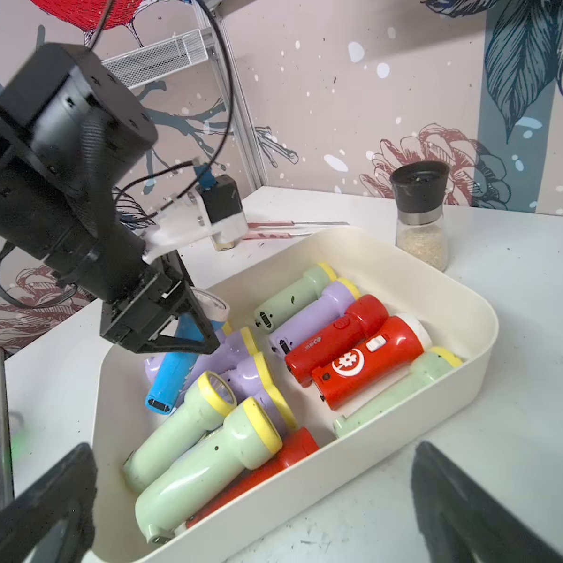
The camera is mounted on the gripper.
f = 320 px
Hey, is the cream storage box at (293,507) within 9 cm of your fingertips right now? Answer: No.
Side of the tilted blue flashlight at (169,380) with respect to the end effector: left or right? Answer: Measured against the claw, the tilted blue flashlight at (169,380) lies left.
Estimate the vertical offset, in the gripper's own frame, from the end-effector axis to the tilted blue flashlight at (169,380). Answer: The up/down offset of the tilted blue flashlight at (169,380) from the tool axis, in the end effector's frame, is 13.5 cm down.
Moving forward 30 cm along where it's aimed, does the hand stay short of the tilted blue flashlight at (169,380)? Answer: No.
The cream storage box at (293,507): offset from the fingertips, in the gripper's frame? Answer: Using the gripper's own axes, the move from the fingertips to the cream storage box at (293,507) is 2.9 cm right, 16.8 cm down and 8.2 cm forward.
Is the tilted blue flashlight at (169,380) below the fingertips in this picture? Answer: No.
